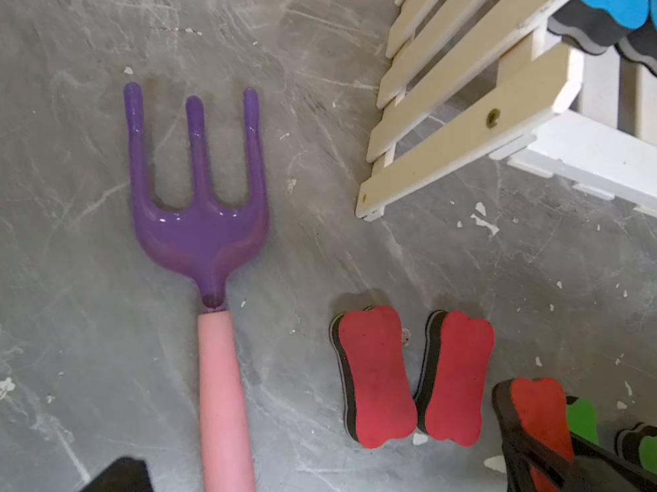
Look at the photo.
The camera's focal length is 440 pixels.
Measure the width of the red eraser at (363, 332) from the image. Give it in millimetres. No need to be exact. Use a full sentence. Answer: For the red eraser at (363, 332), the width is 37 millimeters.
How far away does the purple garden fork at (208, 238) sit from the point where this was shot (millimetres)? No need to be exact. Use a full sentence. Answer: The camera's distance to the purple garden fork at (208, 238) comes out to 243 millimeters.
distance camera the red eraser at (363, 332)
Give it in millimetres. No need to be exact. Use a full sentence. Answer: Looking through the camera, the red eraser at (363, 332) is about 254 millimeters away.
